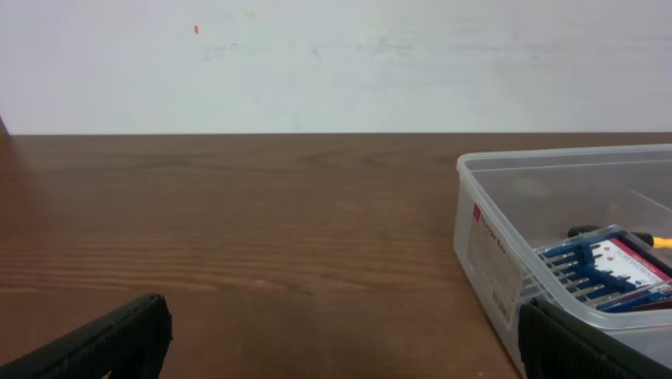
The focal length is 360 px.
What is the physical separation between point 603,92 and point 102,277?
0.728 m

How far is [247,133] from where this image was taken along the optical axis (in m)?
0.603

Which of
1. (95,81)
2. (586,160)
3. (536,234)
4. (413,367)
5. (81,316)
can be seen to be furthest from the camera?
(95,81)

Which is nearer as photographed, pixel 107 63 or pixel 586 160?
pixel 586 160

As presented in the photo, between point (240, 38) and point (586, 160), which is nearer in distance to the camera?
point (586, 160)

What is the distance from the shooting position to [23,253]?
0.361m

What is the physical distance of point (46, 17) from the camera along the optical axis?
51.1 centimetres

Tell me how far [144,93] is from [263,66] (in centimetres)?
19.6

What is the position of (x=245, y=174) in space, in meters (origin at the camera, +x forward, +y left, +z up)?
(0.495, 0.124, 0.021)

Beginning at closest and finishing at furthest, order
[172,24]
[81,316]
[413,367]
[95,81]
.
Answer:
[413,367], [81,316], [172,24], [95,81]

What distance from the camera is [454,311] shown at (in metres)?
0.296

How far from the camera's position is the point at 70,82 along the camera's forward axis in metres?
0.559

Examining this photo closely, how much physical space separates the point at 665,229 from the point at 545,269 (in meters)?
0.310

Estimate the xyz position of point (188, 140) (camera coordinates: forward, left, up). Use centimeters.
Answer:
(58.7, 24.0, 7.9)

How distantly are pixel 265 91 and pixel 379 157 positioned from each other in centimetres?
20.6

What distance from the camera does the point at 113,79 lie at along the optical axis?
1.821 feet

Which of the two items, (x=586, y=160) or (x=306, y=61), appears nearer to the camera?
(x=586, y=160)

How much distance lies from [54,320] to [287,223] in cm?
21.5

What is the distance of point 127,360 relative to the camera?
8.2 centimetres

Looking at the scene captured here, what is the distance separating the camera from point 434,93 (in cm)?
56.3

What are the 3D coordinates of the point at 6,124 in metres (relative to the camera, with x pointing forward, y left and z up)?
(0.596, 0.539, 0.107)

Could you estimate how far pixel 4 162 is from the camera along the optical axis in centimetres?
52.2

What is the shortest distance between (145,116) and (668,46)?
82.4 centimetres
